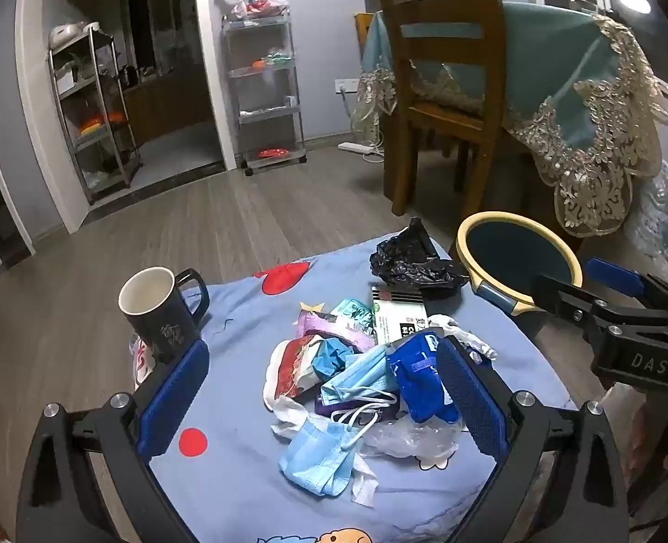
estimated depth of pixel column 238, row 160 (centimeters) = 149
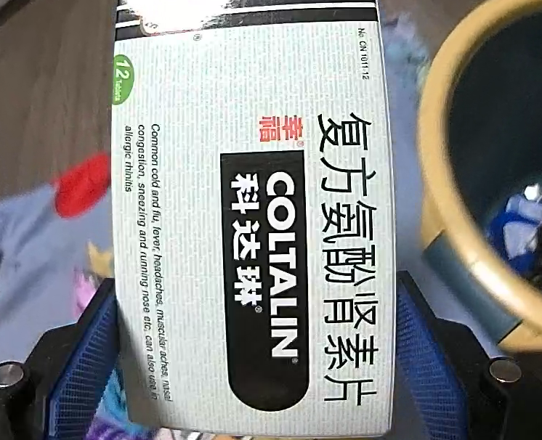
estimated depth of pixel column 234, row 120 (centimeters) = 10
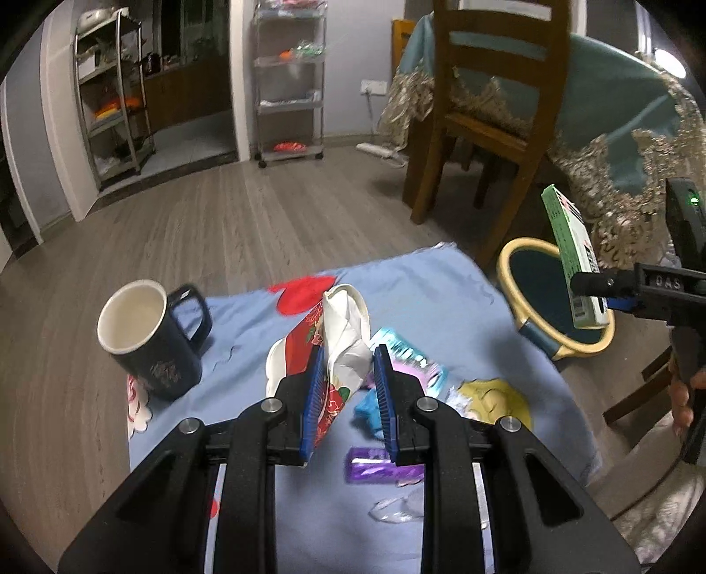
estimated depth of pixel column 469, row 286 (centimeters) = 37
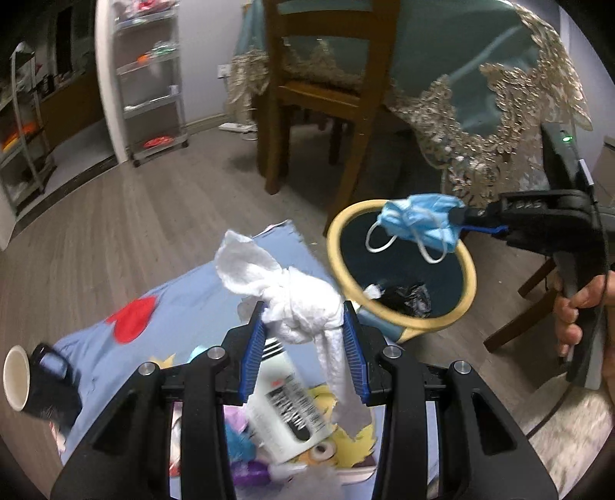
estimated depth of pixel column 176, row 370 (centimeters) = 7
